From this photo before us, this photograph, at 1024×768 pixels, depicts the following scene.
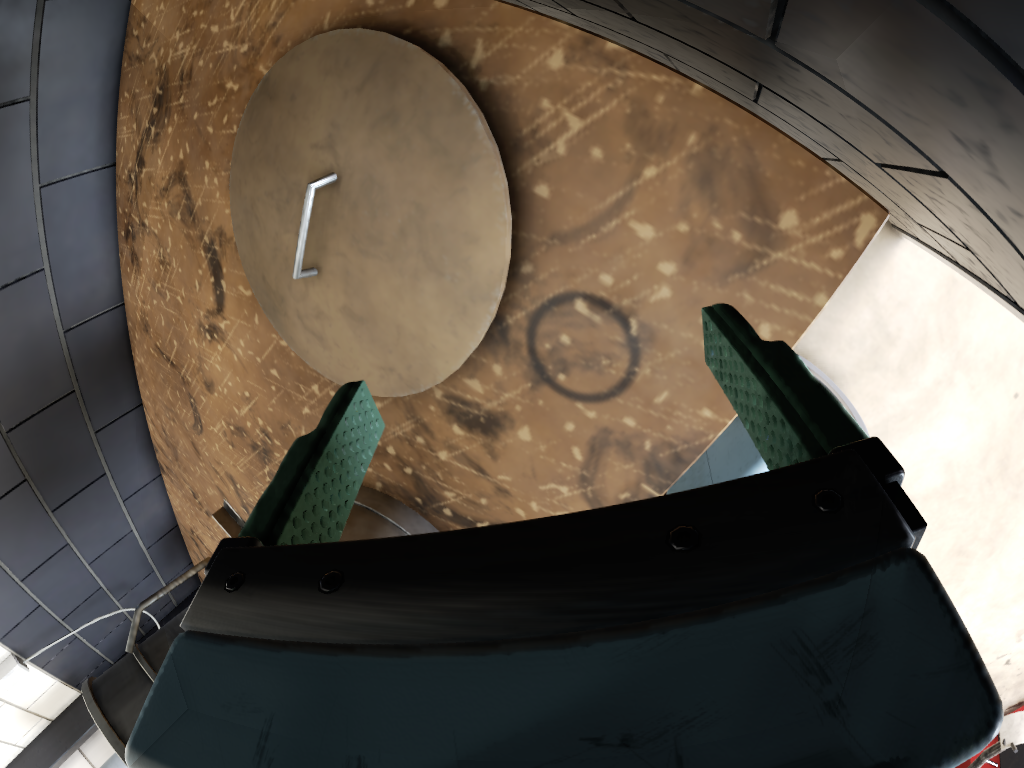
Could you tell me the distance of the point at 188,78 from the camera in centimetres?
39.7

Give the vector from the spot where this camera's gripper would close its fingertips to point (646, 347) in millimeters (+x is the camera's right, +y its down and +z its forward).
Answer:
(86, -21, 168)

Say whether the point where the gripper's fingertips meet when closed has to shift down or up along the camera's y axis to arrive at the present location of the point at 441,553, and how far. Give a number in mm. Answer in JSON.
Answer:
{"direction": "down", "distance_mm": 29}

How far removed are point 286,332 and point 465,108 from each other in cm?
29.8

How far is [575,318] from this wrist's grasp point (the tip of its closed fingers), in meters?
0.19

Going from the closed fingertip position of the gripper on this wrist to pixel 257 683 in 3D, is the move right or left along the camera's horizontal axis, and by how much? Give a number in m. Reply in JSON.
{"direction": "left", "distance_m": 0.040}

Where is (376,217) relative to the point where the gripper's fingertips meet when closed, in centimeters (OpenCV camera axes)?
(-10.6, -11.8, 17.6)

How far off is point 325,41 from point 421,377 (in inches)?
11.38

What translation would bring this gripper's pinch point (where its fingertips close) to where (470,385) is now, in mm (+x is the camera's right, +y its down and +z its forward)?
(-42, 6, 255)

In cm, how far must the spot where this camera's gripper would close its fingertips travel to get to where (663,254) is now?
17.9

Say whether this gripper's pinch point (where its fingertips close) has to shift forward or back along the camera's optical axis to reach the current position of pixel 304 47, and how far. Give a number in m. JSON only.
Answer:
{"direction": "forward", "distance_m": 0.143}

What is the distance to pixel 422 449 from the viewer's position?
1.560 ft

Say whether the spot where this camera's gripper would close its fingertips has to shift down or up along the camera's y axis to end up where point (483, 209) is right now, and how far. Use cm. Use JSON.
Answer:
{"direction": "up", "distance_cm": 10.9}

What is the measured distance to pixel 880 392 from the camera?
0.96 m

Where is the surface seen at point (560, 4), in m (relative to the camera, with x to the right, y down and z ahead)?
(0.068, -0.528, 0.521)

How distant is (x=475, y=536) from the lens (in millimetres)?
66

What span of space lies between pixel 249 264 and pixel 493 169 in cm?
30.0

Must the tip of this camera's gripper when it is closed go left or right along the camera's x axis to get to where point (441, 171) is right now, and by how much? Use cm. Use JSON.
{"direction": "left", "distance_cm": 5.3}

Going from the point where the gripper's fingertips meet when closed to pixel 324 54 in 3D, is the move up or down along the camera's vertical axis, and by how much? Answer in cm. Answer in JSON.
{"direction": "up", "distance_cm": 24.9}

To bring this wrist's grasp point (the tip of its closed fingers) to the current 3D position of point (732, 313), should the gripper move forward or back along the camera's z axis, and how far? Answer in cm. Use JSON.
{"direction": "back", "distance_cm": 2.4}
